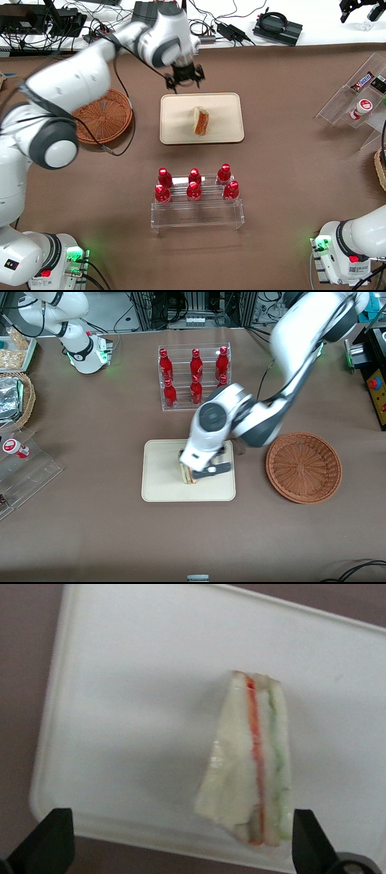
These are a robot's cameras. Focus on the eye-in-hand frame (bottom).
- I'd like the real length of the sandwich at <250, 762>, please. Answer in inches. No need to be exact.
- 6 inches
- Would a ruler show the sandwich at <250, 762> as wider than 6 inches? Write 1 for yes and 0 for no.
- 0
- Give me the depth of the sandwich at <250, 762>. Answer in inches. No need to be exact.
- 14 inches
